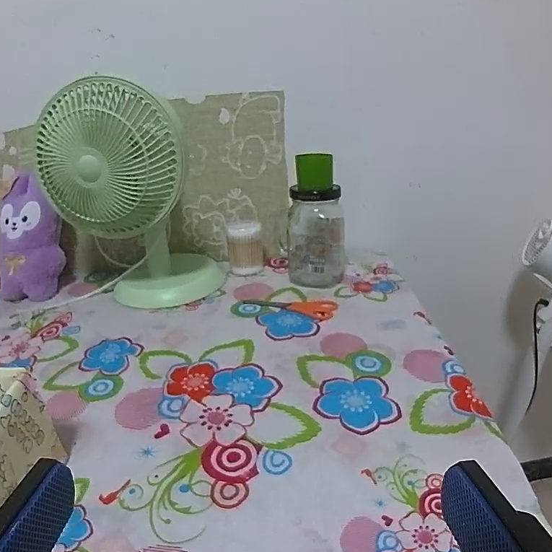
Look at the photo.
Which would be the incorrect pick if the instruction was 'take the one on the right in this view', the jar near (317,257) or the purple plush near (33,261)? the purple plush
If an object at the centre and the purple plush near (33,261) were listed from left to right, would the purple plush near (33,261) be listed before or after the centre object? before
